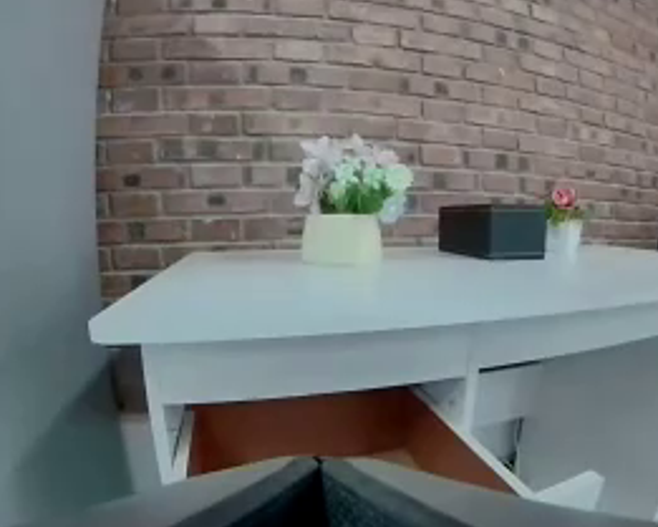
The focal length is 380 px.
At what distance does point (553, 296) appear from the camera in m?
0.355

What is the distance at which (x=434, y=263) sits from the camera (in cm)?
61.0

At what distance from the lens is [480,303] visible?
0.326m

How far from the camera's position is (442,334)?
0.363 m

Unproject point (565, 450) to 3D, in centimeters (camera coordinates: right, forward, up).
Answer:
(60.1, 81.6, -47.2)

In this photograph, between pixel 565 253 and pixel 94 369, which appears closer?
pixel 94 369

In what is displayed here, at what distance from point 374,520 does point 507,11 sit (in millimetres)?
1264

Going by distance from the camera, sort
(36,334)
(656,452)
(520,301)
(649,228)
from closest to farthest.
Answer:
(520,301), (36,334), (656,452), (649,228)

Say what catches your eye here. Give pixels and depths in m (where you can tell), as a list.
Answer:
- plant pot [351,228]: 0.556 m
- black box [490,230]: 0.617 m
- desk [432,293]

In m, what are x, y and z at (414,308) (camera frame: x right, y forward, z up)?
(0.071, 0.311, -0.038)

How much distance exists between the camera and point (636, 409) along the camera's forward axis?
642 millimetres

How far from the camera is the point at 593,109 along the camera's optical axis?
1030 millimetres

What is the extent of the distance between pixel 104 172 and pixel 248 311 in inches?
26.62

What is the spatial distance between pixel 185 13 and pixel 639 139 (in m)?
1.462

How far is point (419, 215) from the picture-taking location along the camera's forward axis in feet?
3.065

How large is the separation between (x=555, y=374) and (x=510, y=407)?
0.475 feet

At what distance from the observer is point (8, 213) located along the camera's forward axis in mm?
396
